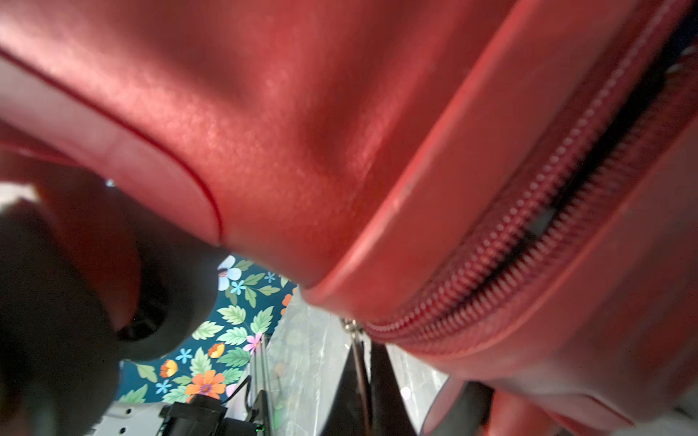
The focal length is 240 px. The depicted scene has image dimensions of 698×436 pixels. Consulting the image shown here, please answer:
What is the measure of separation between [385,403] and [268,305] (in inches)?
27.91

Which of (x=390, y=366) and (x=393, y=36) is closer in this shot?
(x=393, y=36)

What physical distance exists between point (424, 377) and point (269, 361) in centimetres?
44.3

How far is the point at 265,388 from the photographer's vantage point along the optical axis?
48.5 cm

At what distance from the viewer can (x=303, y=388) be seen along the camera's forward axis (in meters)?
0.371

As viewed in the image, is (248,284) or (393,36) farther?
(248,284)

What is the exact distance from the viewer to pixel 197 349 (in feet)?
2.016

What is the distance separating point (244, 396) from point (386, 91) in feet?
2.339

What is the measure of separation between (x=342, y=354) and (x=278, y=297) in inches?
16.85

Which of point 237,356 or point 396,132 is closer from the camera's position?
point 396,132

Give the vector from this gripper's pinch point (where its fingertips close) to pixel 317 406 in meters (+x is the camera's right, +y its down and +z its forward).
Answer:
(-0.060, 0.191, 0.225)

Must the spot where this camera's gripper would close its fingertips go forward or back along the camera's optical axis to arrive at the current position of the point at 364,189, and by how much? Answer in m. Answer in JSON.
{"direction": "back", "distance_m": 0.044}

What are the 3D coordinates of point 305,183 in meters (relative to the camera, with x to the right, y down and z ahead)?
(-0.012, -0.005, 0.049)

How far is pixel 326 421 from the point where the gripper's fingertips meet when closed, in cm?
3.7

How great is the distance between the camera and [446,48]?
43 mm

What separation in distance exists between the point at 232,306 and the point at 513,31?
2.497 feet

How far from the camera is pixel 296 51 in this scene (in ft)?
0.142

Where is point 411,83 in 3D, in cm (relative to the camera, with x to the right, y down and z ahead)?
(0.9, -2.2, 4.5)

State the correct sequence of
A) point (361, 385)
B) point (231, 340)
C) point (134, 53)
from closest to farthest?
point (134, 53), point (361, 385), point (231, 340)

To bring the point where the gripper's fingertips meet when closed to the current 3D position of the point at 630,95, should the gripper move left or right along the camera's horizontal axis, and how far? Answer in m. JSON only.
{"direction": "right", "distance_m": 0.050}

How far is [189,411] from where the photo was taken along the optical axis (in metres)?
0.355

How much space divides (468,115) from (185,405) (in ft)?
1.678

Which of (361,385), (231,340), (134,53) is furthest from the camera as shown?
(231,340)

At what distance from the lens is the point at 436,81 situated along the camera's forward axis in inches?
1.75

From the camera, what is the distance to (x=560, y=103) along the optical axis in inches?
1.76

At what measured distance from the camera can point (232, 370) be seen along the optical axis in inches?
25.57

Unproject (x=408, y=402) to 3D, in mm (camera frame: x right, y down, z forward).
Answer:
(39, 160, 217)
